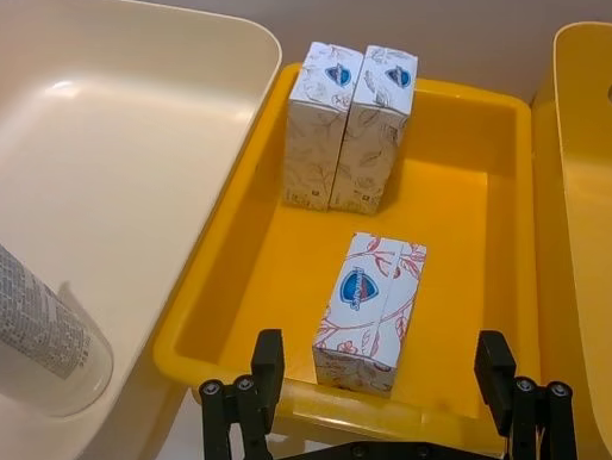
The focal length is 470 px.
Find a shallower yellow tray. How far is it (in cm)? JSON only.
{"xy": [267, 260], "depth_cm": 32.7}
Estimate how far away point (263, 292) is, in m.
0.314
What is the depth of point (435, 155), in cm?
37.7
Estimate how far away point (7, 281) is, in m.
0.201
